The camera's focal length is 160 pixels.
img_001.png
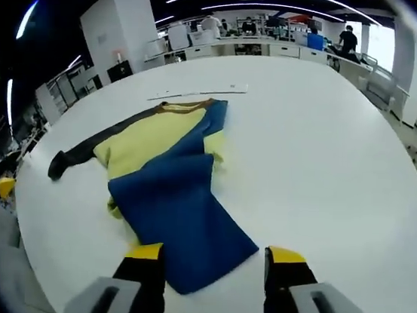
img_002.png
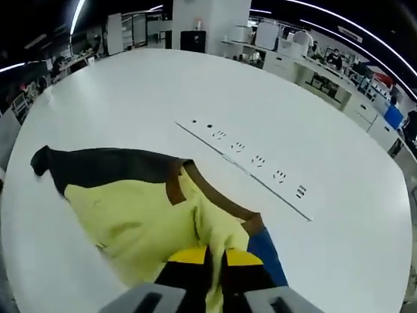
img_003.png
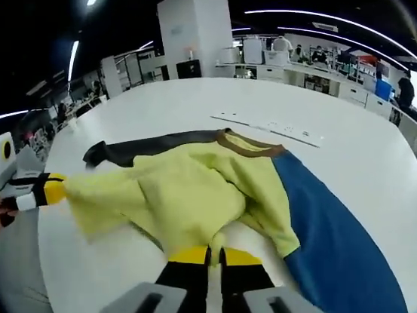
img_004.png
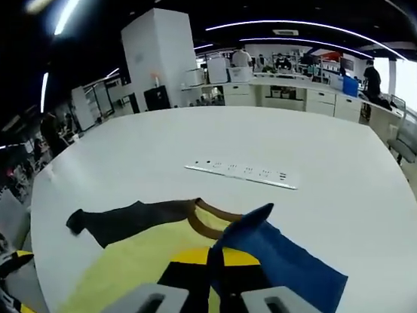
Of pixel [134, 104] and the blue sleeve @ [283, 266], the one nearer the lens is the blue sleeve @ [283, 266].
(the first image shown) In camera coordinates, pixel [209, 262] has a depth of 11.5 centimetres.
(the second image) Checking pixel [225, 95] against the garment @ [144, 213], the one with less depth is the garment @ [144, 213].
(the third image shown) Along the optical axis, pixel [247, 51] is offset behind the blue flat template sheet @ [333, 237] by 178.3 centimetres.
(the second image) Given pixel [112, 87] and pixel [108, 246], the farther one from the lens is pixel [112, 87].
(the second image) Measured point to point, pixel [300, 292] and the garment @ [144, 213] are 20.8 centimetres apart.
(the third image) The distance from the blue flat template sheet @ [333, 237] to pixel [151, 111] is 65.6 centimetres.
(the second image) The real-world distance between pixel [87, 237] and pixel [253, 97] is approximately 46.7 centimetres.
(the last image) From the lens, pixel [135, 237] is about 25.5 centimetres away.
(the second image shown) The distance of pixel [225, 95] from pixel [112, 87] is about 41.4 centimetres.
